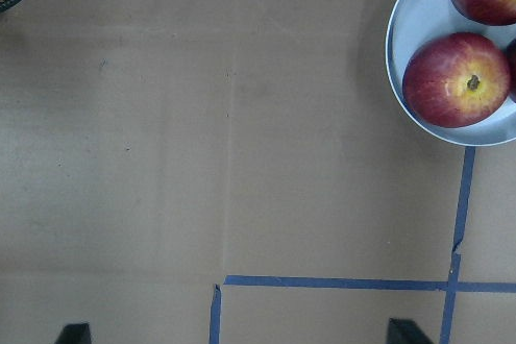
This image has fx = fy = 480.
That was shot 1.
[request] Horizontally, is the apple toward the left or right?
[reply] right
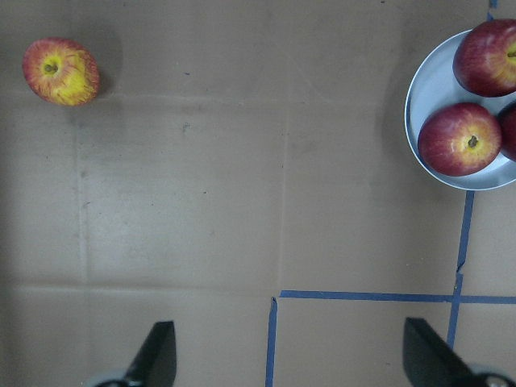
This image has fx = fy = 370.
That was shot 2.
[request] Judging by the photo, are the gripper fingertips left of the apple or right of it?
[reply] right
